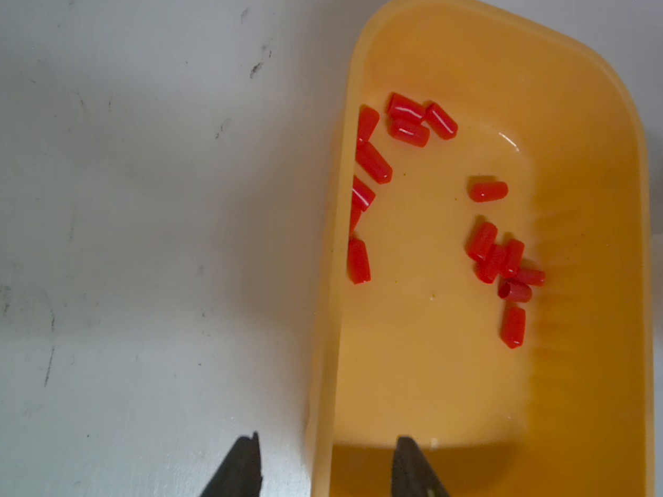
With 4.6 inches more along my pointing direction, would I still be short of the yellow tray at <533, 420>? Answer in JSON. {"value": false}
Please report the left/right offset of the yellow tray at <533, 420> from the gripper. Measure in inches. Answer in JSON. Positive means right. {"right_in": 4.9}
